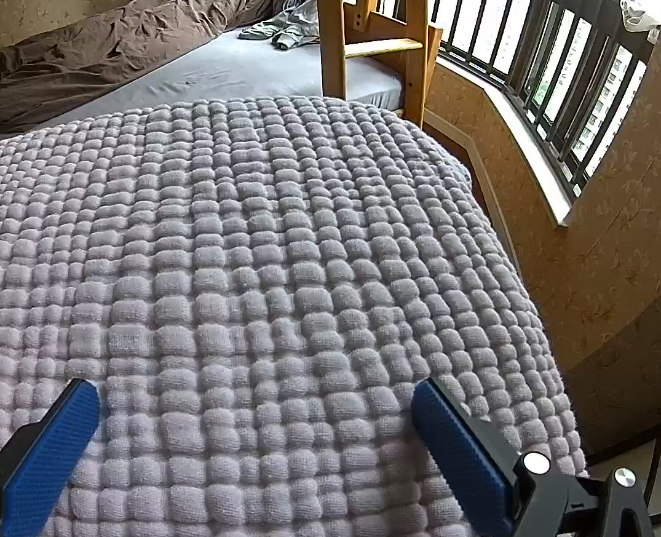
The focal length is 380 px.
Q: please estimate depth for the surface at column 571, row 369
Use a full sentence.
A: Looking through the camera, the surface at column 571, row 369 is about 0.89m away.
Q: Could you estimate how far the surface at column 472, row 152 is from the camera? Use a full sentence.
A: The surface at column 472, row 152 is at a depth of 1.68m.
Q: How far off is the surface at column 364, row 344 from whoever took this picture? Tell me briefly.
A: The surface at column 364, row 344 sits 0.12m from the camera.
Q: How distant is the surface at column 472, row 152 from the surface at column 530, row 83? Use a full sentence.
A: The real-world distance between the surface at column 530, row 83 and the surface at column 472, row 152 is approximately 0.45m.
